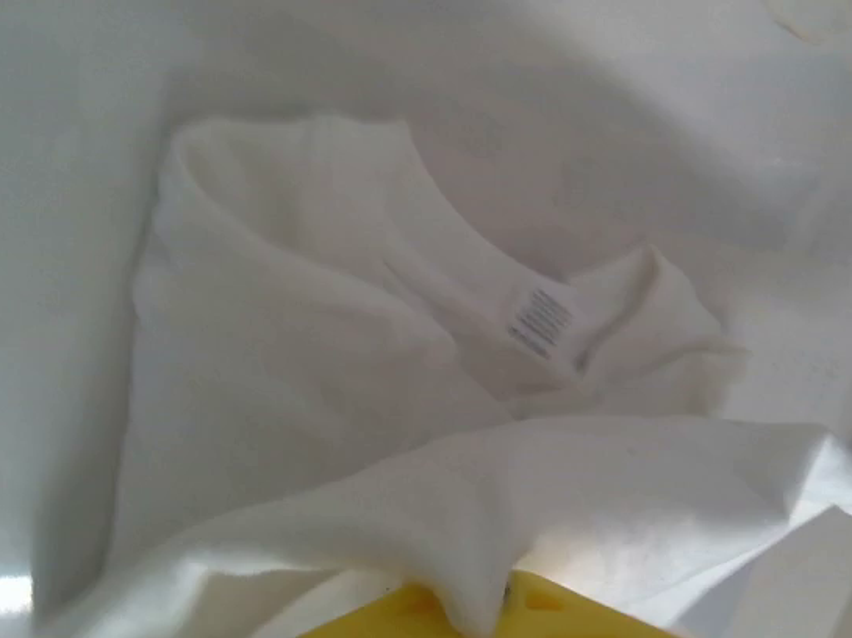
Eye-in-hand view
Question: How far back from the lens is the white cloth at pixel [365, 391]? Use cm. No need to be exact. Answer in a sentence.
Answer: The depth is 21 cm.

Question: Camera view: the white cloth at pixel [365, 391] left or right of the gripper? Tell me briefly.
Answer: Confirmed: left.

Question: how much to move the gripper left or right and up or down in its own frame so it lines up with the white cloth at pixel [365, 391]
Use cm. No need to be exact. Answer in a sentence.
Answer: The gripper should go 4 cm left and 2 cm down.

